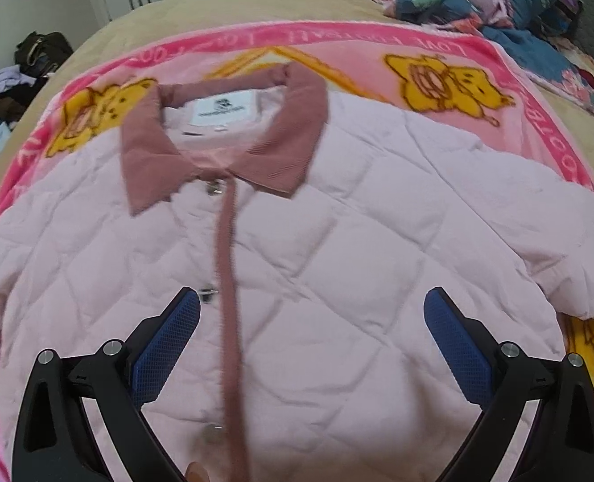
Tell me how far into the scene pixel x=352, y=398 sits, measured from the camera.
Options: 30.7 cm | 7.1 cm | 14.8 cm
14.8 cm
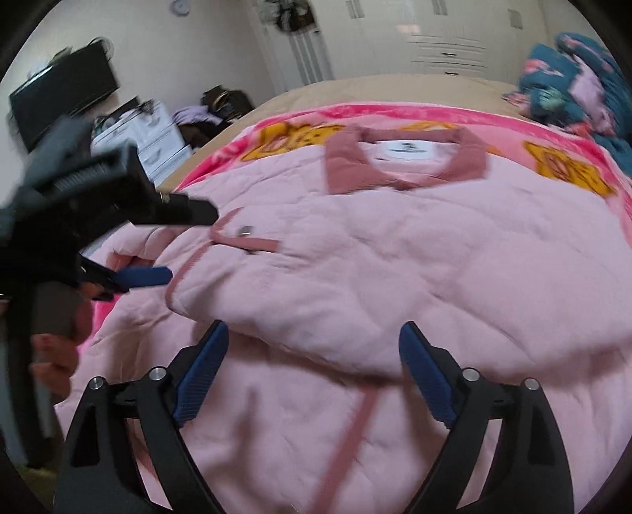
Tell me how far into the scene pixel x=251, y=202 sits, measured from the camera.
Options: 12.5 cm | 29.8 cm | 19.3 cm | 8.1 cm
29.8 cm
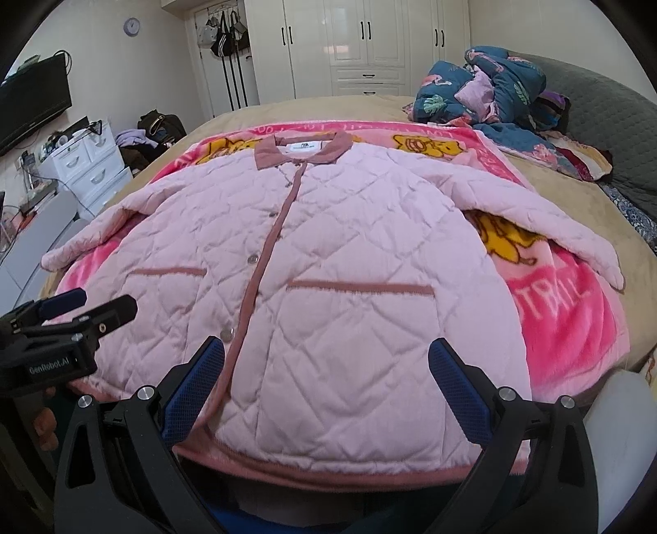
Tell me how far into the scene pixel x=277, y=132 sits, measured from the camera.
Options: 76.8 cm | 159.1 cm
76.8 cm
